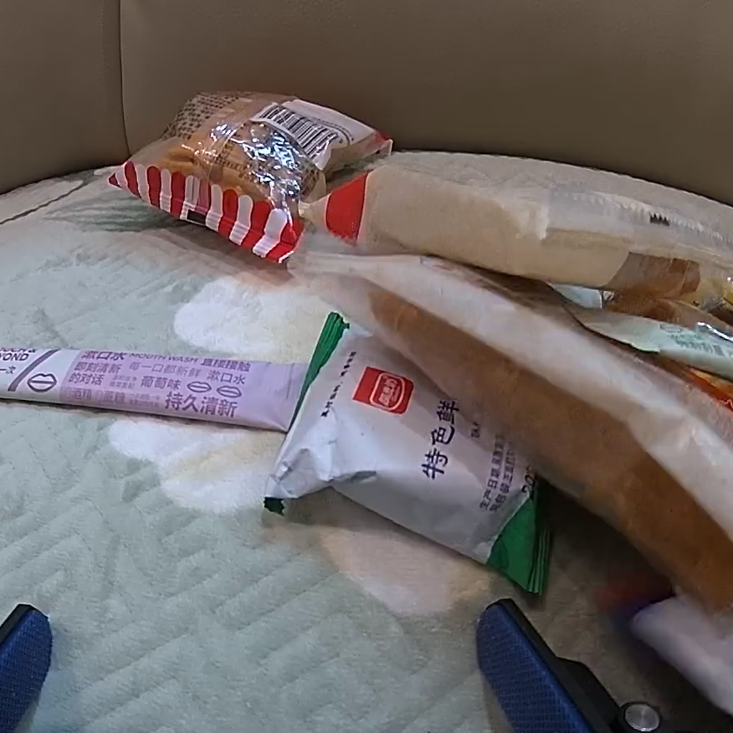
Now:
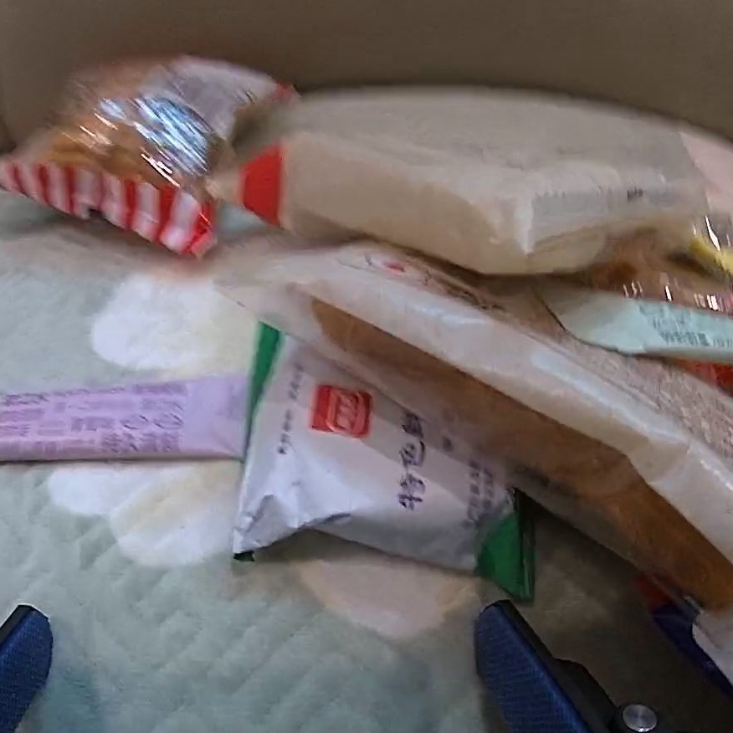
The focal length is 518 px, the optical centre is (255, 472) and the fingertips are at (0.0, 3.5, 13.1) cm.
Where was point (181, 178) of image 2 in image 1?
[276, 196]
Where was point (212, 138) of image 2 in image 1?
[308, 166]
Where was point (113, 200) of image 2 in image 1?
[212, 206]
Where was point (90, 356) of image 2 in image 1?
[170, 335]
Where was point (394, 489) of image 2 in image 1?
[419, 458]
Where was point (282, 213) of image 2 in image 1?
[359, 234]
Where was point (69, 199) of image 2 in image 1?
[173, 201]
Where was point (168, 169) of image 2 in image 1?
[266, 186]
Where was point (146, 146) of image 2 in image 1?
[249, 162]
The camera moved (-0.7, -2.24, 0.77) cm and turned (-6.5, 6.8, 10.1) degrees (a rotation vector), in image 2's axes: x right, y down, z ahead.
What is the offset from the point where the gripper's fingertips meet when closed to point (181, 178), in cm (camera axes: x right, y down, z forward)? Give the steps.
Match in image 1: (276, 196)
Lens distortion: large, but it has little effect on this depth
Corrected for the turn = (276, 196) rotated by (6.5, -6.8, -10.1) degrees = (156, 119)
Parallax in y = 119 - 178 = -59 px
Pixels from centre = 119 - 472 = -353 px
Depth = (focal length × move down - pixels from centre × move ahead) / parallax = (518 × (-2.24) - (-353) × 0.77) / (-59) = (-1160.32 - (-271.81)) / (-59) = -888.51 / (-59) = 15.1 cm
Right of the camera ≈ -2.5 cm
Down from the camera ≈ -9.8 cm
From the fingertips = (right, down, depth) - fingertips = (-2.5, -9.8, 15.1) - (0.0, 3.5, 13.1) = (-2.5, -13.3, 2.0) cm
Between the fingers? no
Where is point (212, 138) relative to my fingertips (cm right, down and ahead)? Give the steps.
Match in image 1: (308, 166)
Lens distortion: too large to triangulate
Depth by eye ≈ 17.2 cm
Right of the camera ≈ -1.7 cm
Down from the camera ≈ -13.1 cm
From the fingertips = (right, down, depth) - fingertips = (-1.7, -13.1, 17.2) - (0.0, 3.5, 13.1) = (-1.7, -16.6, 4.1) cm
Between the fingers? no
